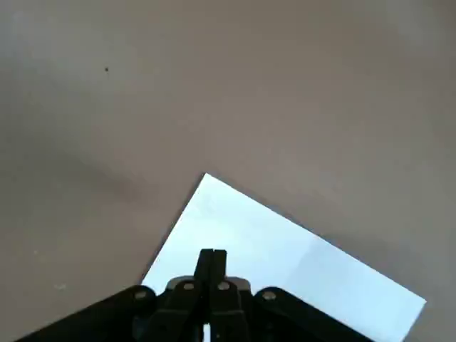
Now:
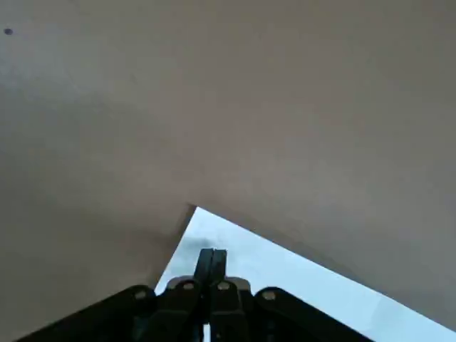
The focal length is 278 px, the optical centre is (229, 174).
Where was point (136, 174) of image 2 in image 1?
[172, 154]
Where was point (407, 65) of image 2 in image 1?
[338, 97]
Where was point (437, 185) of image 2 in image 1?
[352, 172]
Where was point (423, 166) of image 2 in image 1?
[345, 160]
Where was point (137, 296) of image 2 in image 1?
on the gripper
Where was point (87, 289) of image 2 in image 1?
[141, 218]
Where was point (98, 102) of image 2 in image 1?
[153, 112]
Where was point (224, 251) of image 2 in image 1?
on the gripper
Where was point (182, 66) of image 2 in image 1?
[201, 93]
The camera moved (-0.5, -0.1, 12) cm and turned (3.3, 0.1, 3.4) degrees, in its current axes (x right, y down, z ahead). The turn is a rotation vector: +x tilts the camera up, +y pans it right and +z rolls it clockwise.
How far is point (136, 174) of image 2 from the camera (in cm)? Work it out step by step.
Same point in image 1: (172, 154)
Lens distortion: small
With the camera's turn undone = (172, 154) rotated by (-3.3, -0.1, -3.4) degrees = (171, 173)
Shift in x = 171 - 136 = 35 px
Pixels from centre = 171 - 229 = -58 px
Depth = (focal length * move right - pixels from centre * move ahead) / shift = (278 * (-0.5) - (-58) * 12) / 35 = (-139 - (-696)) / 35 = 557 / 35 = 15.9 cm
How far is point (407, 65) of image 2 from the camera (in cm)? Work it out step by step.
Same point in image 1: (338, 97)
Lens distortion: small
With the camera's turn undone = (338, 97) rotated by (-3.3, -0.1, -3.4) degrees = (332, 108)
Shift in x = 332 - 407 = -75 px
Pixels from centre = 332 - 229 = 103 px
Depth = (focal length * move right - pixels from centre * move ahead) / shift = (278 * (-0.5) - 103 * 12) / (-75) = (-139 - 1236) / (-75) = -1375 / (-75) = 18.3 cm
